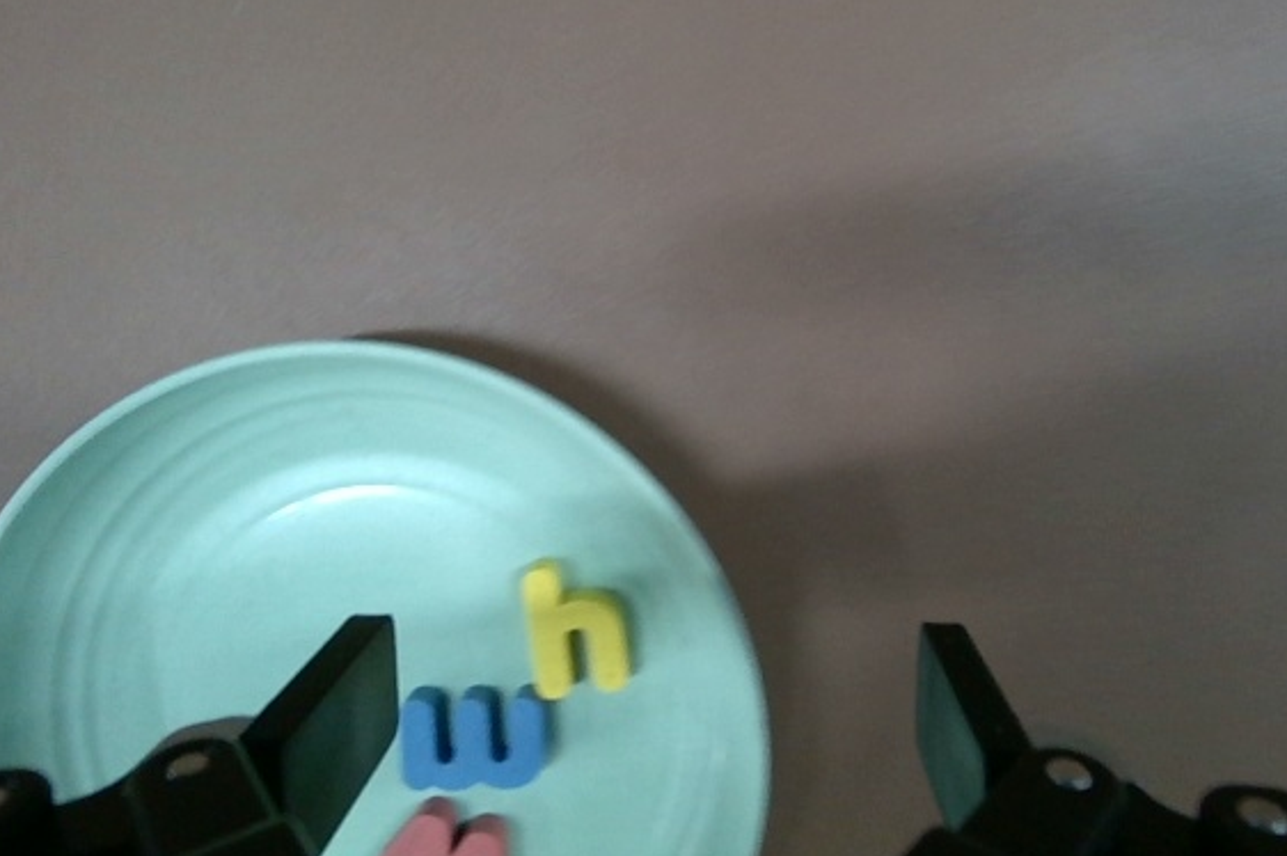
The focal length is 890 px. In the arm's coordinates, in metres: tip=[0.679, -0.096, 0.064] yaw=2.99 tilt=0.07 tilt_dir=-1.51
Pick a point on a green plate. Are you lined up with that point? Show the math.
Green plate: at (273, 493)
Spot straight below the gripper: (675, 583)
Gap right in the image ≈ -0.105 m
Gap up in the image ≈ 0.020 m
Image right, in the arm's axes = (cos(yaw), sin(yaw)) = (cos(2.99), sin(2.99)) = (-0.989, 0.151)
Image up, in the arm's axes = (-sin(yaw), cos(yaw)) = (-0.151, -0.989)
Move = gap right × image right + gap up × image up = -0.105 × (-0.989, 0.151) + 0.020 × (-0.151, -0.989) = (0.101, -0.036) m
Goal = tip + move = (0.679, -0.096) + (0.101, -0.036) = (0.780, -0.132) m
Length of the move = √(0.101² + (-0.036)²) = 0.107 m
Lined up (within 0.02 m)? 0.107 ≥ 0.02, so no
